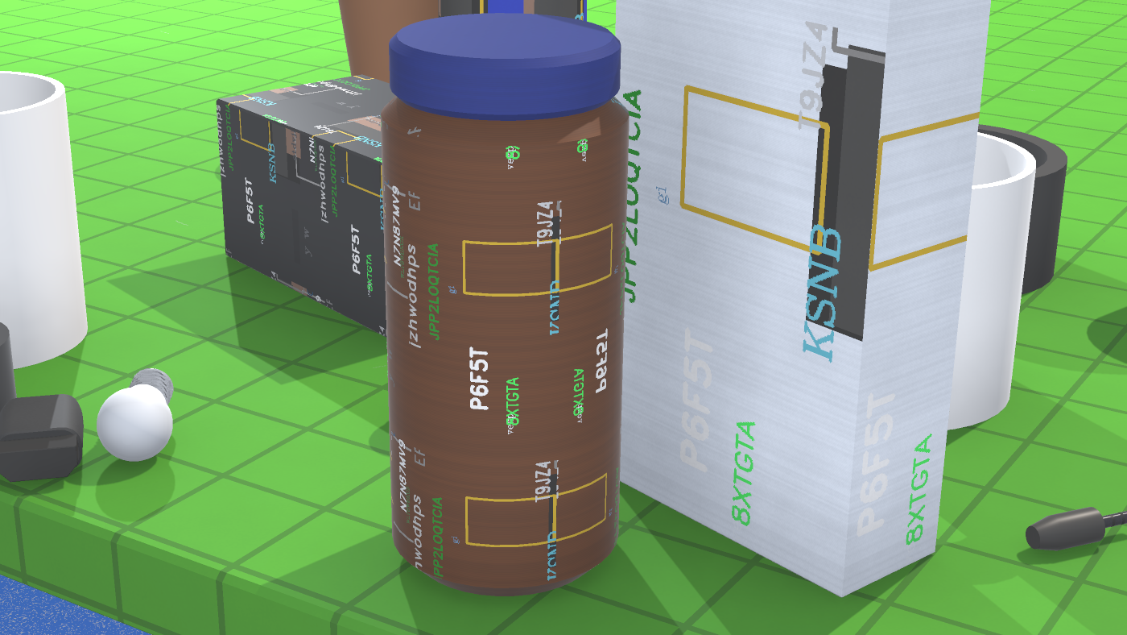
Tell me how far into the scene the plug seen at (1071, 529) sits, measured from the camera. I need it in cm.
About 48 cm
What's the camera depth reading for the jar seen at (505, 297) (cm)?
About 42 cm
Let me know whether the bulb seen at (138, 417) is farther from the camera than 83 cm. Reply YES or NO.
NO
